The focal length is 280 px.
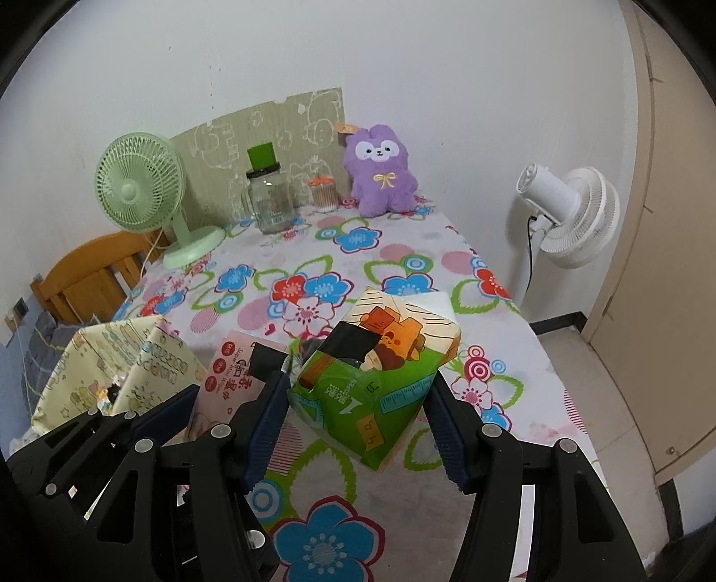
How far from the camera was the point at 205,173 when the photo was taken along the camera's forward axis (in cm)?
56.3

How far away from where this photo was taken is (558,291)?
933 mm

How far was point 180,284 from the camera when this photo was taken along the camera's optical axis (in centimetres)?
45.7

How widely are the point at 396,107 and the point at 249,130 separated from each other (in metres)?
0.35

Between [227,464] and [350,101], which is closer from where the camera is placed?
[227,464]

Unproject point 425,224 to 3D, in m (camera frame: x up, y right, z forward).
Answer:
(0.151, 0.129, 0.483)

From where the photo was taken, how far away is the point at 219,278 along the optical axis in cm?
44.5

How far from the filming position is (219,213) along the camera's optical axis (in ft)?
2.10

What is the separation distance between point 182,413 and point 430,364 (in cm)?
12.5

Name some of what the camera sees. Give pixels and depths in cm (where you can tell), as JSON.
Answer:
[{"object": "flowered tablecloth", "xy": [322, 551]}, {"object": "wooden chair", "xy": [90, 273]}, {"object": "white floor fan", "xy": [573, 211], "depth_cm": 48.0}, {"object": "pink pack", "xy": [224, 376], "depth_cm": 12.7}, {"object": "door", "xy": [662, 224]}, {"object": "green tissue pack", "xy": [381, 372], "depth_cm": 10.9}]

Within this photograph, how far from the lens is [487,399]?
0.713 ft

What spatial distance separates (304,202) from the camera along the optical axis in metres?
0.65

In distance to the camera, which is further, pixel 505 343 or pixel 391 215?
pixel 391 215

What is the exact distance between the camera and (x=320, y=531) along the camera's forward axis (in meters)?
0.15

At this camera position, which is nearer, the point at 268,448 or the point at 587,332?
the point at 268,448

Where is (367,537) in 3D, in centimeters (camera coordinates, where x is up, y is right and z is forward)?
(-16.6, 0.9, 14.6)

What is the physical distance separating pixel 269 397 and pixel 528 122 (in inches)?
33.43

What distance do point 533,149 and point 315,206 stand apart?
634 mm
